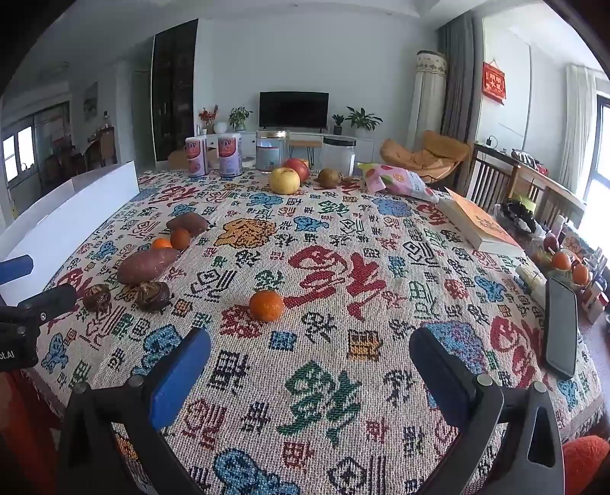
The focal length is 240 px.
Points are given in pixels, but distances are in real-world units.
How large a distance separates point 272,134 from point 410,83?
112.16 inches

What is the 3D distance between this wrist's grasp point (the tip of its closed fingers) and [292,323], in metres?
0.095

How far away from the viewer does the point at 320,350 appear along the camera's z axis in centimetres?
19.8

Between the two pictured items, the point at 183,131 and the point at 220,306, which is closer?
the point at 220,306

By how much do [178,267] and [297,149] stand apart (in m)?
2.701

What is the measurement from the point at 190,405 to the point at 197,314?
9.9 cm

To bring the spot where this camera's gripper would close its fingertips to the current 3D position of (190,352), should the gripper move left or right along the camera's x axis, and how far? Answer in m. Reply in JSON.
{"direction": "left", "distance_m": 0.050}

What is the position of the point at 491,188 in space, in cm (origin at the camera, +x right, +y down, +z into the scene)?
(162.0, -65.3, 153.8)

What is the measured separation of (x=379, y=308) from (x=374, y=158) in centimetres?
285.4

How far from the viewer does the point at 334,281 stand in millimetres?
274

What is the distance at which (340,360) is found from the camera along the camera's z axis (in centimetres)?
19.0

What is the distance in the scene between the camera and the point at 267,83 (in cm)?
234.2

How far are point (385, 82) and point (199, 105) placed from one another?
8.132ft

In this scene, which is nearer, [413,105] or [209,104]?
[413,105]

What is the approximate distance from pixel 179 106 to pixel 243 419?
372.6 cm

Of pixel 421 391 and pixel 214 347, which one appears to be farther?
pixel 214 347

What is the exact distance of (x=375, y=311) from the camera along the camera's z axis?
236mm

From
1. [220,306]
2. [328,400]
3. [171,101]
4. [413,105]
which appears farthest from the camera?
[171,101]

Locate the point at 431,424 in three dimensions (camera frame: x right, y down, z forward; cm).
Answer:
(9.8, 13.0, 13.5)

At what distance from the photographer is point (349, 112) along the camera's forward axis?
2.473 metres

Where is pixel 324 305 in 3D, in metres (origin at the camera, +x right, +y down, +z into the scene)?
(0.017, 0.046, 0.241)

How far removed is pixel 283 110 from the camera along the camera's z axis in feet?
8.256

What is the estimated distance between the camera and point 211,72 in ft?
7.298

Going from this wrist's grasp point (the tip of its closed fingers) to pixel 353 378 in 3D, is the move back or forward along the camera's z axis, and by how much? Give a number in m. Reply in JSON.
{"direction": "forward", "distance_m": 0.045}

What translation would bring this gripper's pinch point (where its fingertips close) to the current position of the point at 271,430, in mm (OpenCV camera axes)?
(-28, 85, 7)

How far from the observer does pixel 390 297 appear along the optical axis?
10.02 inches

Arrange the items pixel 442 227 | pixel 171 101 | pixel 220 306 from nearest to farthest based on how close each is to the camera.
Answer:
pixel 220 306 < pixel 442 227 < pixel 171 101
